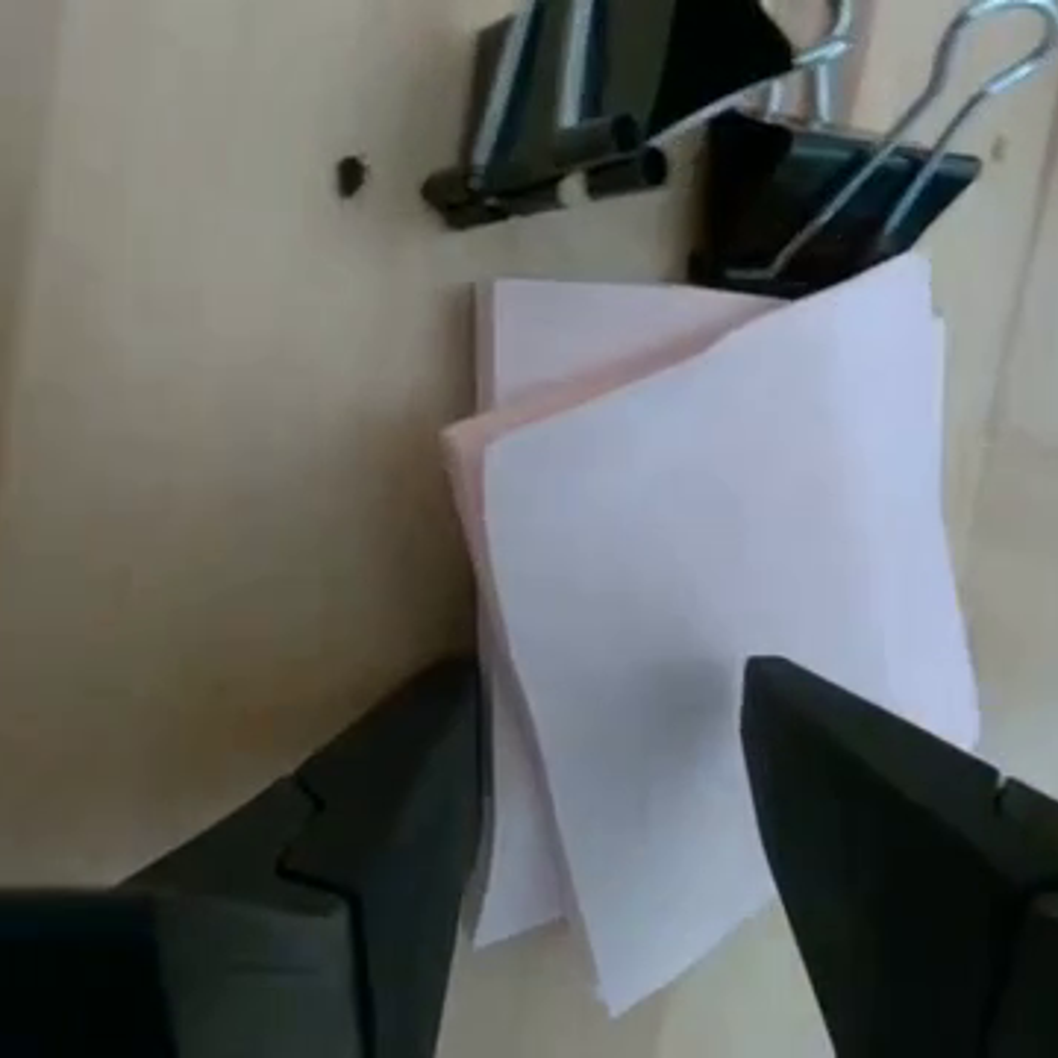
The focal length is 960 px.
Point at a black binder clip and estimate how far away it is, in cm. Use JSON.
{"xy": [609, 74], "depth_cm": 8.9}
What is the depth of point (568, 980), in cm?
12.7
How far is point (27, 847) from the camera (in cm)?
8.7
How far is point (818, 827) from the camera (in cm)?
8.3
